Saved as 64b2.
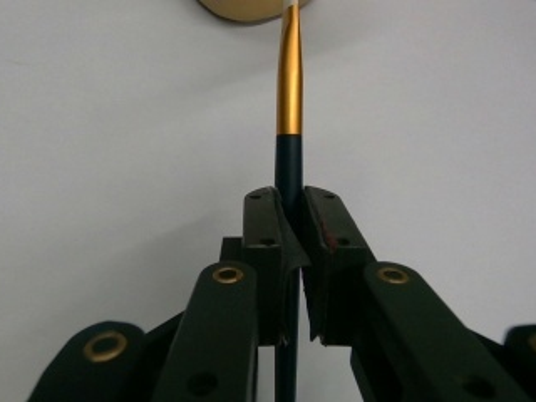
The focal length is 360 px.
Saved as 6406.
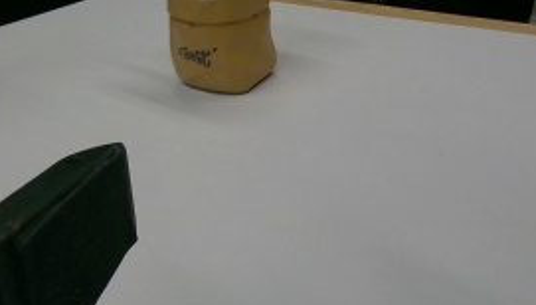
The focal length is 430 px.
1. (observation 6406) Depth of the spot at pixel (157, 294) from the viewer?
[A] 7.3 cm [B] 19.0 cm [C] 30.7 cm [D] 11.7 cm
B
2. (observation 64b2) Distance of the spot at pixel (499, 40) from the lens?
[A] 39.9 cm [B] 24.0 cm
B
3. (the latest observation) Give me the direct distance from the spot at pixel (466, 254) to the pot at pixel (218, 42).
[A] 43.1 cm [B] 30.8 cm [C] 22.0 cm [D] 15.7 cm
C
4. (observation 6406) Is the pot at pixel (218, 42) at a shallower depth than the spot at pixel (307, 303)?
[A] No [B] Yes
A
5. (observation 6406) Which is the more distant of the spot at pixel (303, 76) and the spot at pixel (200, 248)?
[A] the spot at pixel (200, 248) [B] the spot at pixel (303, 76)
B
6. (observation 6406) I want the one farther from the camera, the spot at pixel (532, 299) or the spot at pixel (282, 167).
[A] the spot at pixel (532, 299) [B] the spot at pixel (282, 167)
B
